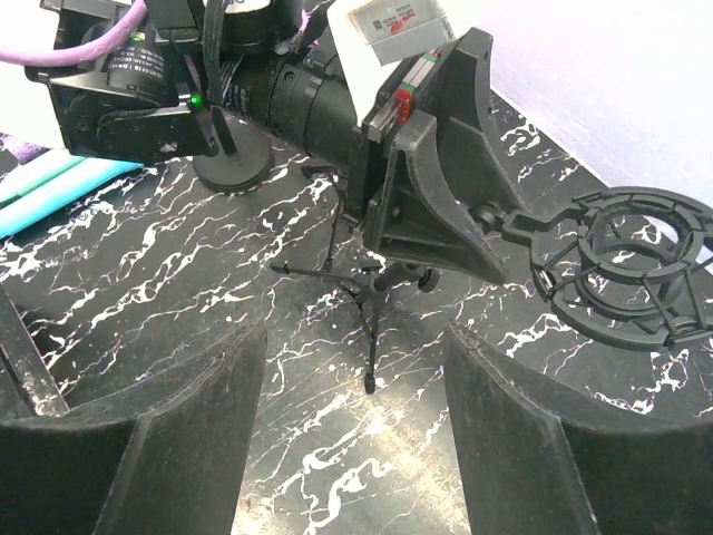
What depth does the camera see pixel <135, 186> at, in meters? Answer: 0.591
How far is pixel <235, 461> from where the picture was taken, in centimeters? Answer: 11.4
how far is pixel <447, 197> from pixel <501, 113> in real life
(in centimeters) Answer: 50.0
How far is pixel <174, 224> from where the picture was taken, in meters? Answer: 0.569
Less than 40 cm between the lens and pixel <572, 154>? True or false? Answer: false
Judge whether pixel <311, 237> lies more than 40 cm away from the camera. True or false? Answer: true
